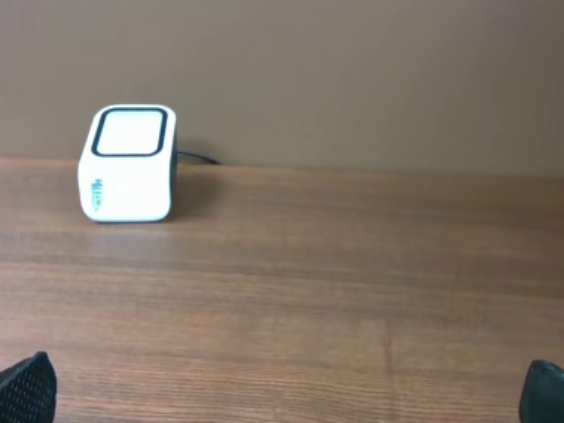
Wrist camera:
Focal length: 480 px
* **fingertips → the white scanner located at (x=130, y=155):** 430 millimetres
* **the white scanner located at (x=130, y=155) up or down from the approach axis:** down
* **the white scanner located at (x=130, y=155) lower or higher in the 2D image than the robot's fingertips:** higher
